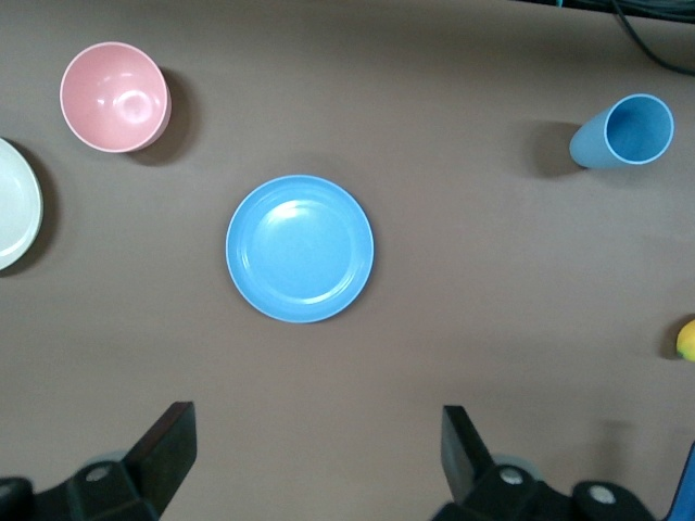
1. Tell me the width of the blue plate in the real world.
20.0 cm
